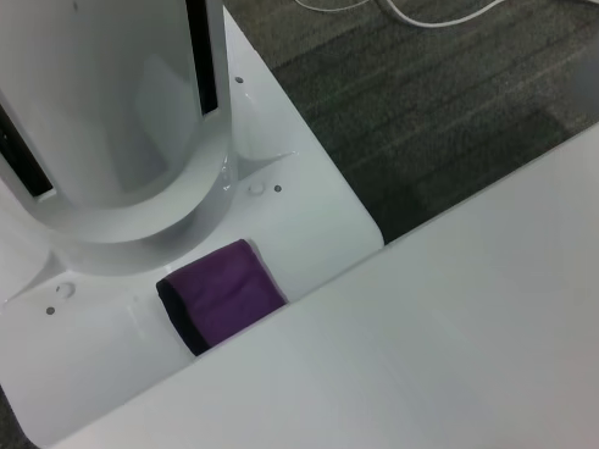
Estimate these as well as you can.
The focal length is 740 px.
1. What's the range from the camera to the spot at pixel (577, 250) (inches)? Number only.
9.0
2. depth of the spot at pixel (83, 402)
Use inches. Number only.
27.1
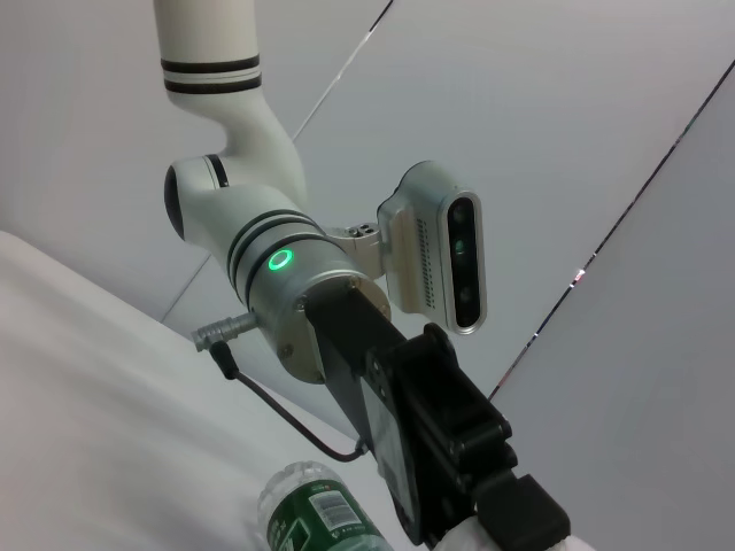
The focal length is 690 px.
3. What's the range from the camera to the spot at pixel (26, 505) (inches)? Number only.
12.7
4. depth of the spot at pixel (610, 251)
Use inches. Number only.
35.2
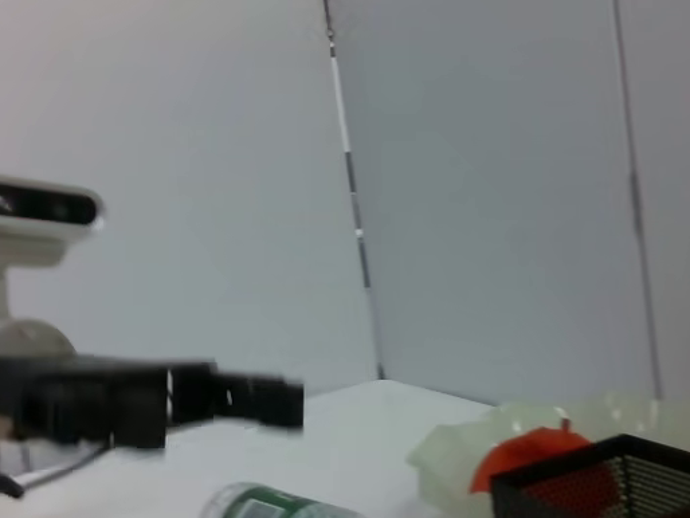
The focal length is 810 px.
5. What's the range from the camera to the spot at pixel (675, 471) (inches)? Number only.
12.7
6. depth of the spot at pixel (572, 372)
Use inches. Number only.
27.5
